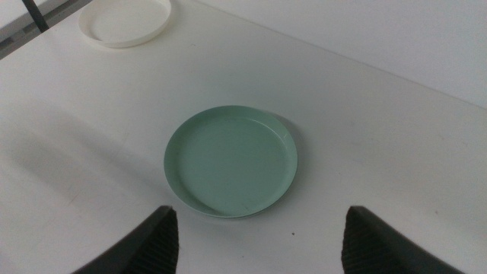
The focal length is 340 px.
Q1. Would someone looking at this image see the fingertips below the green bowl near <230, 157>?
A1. yep

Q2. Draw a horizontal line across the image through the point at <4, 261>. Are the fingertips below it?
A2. nope

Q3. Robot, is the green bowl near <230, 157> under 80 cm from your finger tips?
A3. yep

